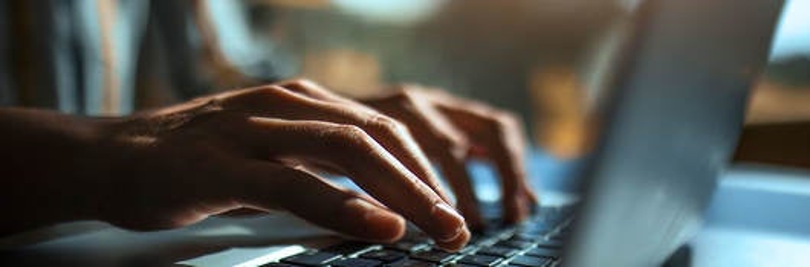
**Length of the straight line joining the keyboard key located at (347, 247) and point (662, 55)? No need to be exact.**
16 cm

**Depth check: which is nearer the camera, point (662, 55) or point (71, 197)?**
point (662, 55)

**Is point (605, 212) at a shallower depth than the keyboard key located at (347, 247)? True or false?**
true

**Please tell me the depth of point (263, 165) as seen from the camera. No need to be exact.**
45 cm

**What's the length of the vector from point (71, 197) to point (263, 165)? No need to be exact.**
7 cm

